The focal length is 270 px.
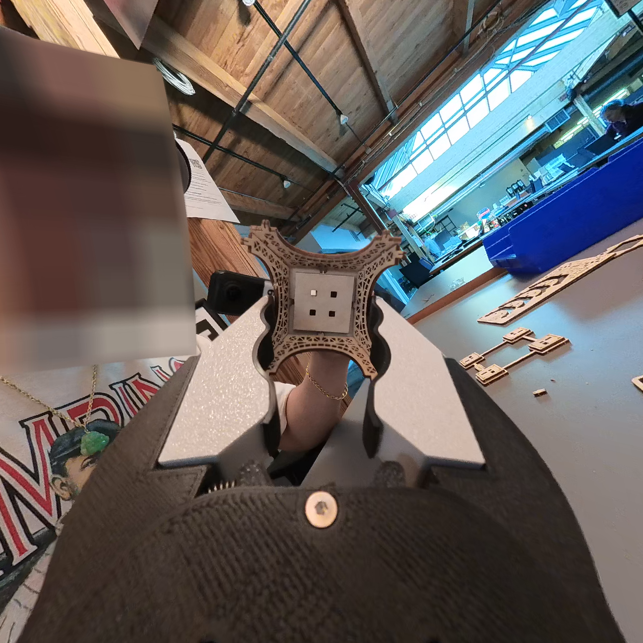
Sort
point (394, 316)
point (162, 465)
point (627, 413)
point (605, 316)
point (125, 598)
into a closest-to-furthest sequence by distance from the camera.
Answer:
point (125, 598)
point (162, 465)
point (394, 316)
point (627, 413)
point (605, 316)

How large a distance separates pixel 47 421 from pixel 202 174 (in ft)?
4.02

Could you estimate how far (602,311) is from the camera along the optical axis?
0.864ft

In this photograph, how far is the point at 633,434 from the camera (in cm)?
14.2

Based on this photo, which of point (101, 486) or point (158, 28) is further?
point (158, 28)

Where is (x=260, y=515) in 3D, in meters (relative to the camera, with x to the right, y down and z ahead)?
(-0.011, 0.035, 0.049)

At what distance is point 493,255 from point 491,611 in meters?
0.78

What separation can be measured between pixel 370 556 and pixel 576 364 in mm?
264

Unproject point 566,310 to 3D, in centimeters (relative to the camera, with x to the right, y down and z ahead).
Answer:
(28.1, -1.2, 31.0)

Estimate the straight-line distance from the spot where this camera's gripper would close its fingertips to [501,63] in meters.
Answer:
7.11

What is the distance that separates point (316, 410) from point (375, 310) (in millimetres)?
318

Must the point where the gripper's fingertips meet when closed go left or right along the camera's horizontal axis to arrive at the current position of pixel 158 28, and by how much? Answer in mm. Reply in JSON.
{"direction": "left", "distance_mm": 1124}

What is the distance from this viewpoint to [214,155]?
335.0cm

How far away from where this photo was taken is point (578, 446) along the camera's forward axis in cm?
15.5

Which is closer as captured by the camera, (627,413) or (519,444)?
(519,444)

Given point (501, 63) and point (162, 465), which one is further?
point (501, 63)

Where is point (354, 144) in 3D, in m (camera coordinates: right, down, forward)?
(0.603, -3.277, 4.986)

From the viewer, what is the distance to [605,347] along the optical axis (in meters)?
0.21

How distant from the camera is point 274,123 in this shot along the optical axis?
123.84 inches

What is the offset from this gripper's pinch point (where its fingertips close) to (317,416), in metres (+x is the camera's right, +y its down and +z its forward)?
(-0.005, 0.158, 0.256)

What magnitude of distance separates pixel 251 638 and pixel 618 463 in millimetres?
187

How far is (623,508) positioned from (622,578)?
30 millimetres

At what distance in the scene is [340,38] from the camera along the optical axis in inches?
118.33

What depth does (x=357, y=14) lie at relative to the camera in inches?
101.30

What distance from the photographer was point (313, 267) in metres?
0.15

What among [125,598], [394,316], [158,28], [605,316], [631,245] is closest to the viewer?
[125,598]

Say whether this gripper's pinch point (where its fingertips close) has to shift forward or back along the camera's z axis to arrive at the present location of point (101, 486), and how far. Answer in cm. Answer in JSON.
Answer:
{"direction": "back", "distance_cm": 9.6}
